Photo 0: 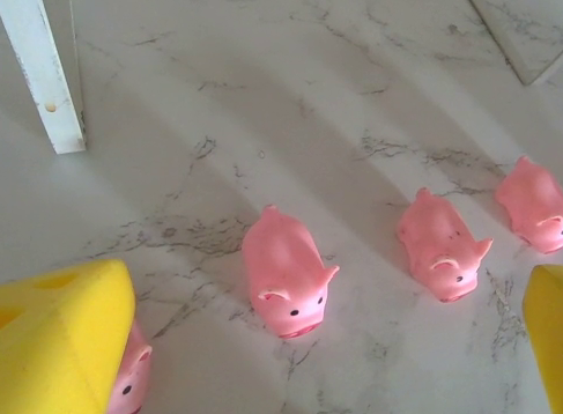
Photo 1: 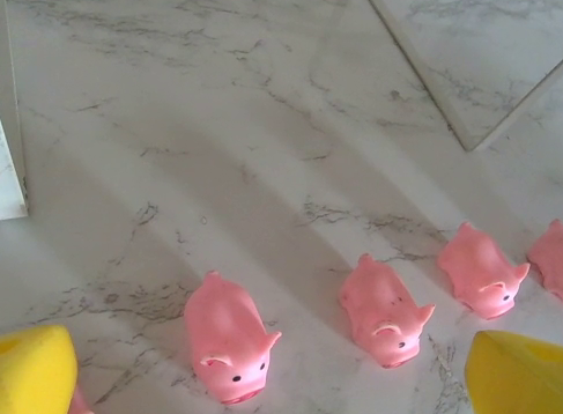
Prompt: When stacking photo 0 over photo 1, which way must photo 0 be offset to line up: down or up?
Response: down

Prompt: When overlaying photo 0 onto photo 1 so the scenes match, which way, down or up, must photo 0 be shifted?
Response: down

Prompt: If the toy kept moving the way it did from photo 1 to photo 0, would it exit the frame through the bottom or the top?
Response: the top

